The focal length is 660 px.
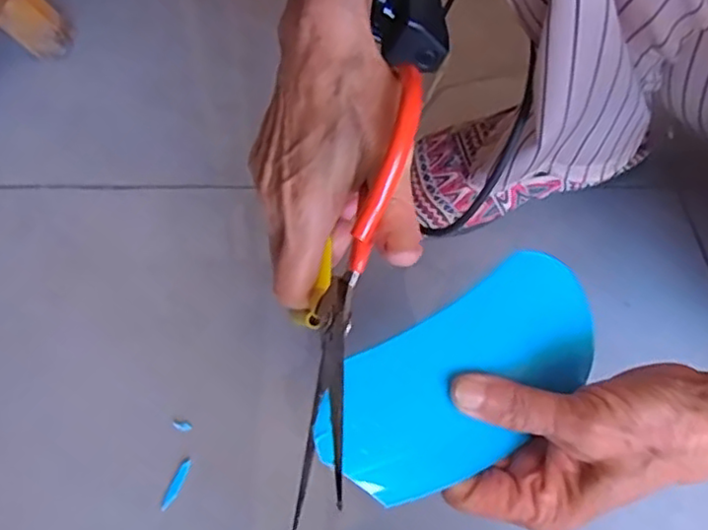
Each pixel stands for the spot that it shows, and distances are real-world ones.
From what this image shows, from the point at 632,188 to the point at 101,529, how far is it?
0.435 meters

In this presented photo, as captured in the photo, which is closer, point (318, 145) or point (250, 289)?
point (318, 145)

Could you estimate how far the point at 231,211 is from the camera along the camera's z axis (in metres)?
0.475

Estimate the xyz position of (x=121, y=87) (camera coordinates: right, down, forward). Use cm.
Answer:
(-21.5, -16.4, 60.7)

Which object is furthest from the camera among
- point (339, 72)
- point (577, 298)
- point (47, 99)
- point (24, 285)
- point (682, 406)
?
point (47, 99)

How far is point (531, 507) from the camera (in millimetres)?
258

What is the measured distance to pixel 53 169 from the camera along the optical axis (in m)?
0.511

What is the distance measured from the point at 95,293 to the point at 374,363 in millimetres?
257

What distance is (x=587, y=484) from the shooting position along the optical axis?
9.97 inches

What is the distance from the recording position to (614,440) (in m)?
0.247

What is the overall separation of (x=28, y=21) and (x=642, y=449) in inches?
22.22

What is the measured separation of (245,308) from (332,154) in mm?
175

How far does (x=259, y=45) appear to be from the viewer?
0.706 m

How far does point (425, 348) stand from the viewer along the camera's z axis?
0.271 meters

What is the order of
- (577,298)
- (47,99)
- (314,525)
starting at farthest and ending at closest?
(47,99) > (314,525) > (577,298)

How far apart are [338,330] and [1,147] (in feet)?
1.272

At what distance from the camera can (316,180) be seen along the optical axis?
285 millimetres

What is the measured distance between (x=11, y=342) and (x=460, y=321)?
0.294 m

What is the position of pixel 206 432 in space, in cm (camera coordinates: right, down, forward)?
(-8.6, 9.8, 38.5)

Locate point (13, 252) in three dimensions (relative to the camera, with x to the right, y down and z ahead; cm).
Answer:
(-23.7, -0.9, 45.7)

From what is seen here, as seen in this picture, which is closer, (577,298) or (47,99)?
(577,298)

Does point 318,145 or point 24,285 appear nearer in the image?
point 318,145

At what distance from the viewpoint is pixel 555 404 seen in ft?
0.842
